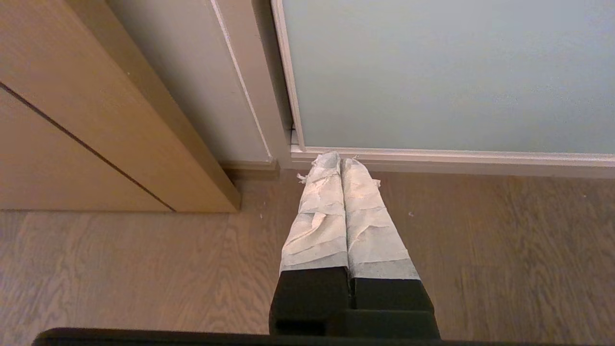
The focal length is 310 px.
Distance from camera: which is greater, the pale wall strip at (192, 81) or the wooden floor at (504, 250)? Comparing the wooden floor at (504, 250) and the pale wall strip at (192, 81), the more distant object is the wooden floor.
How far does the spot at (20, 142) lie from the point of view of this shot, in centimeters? The scene depth at the spot at (20, 142) is 48.1 centimeters.
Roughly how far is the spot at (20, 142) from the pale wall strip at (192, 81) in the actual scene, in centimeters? The segment joining the spot at (20, 142) and the pale wall strip at (192, 81) has a length of 27.6 centimeters.
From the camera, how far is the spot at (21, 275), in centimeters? The spot at (21, 275) is at a depth of 73.6 centimeters.
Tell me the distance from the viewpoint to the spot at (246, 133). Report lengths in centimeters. The spot at (246, 133) sits 64.8 centimeters from the camera.
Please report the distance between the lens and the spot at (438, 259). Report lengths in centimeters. Looking through the camera, the spot at (438, 259) is about 69.3 centimeters away.
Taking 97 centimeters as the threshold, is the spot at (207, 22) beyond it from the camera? no
